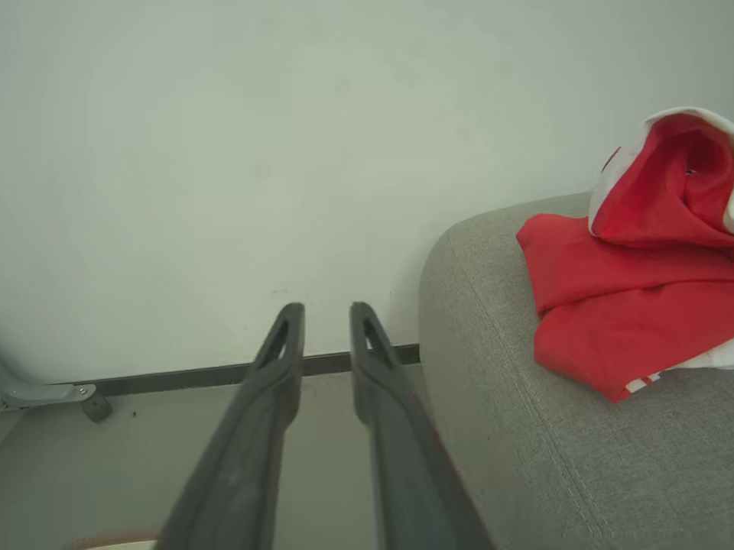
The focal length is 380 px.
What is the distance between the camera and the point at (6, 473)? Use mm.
632 mm
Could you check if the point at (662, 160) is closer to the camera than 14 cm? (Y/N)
N
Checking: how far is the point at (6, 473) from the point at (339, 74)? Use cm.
93.4 cm
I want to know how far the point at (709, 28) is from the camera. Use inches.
18.1 in
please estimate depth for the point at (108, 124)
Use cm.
50.6 cm
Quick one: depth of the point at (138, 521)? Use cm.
53.3 cm
